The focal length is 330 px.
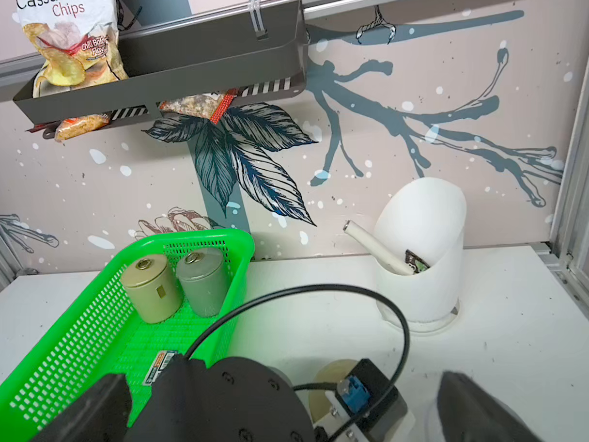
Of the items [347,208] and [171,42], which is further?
[347,208]

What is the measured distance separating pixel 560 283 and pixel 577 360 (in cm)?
13.1

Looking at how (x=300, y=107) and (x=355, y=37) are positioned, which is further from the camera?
(x=300, y=107)

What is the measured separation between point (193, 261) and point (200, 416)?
16.58 inches

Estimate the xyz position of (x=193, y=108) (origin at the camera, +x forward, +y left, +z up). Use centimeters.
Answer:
(39.1, 12.5, 13.0)

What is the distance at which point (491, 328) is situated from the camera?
471 mm

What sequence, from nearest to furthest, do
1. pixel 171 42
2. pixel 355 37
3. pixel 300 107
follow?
pixel 171 42 < pixel 355 37 < pixel 300 107

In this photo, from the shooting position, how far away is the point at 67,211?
0.722 metres

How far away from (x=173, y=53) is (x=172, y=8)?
0.095 metres

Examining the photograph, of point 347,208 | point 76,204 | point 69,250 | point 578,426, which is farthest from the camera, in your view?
point 69,250

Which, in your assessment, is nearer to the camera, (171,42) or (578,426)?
(578,426)

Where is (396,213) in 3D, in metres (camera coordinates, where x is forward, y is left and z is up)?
(0.494, -0.150, 0.012)

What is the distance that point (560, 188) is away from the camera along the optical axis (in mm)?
589

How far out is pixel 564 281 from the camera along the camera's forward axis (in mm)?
545

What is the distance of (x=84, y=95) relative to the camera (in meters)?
0.397

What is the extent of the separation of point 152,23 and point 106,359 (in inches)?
20.29

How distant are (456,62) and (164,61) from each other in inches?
17.76

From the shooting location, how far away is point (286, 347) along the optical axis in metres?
0.496

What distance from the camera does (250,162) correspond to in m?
0.630

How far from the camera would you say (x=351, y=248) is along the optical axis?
0.678 m

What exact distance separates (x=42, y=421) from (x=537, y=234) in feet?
2.716

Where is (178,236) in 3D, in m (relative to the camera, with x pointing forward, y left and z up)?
(0.614, 0.222, -0.025)

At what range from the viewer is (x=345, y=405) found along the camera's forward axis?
22.1 cm
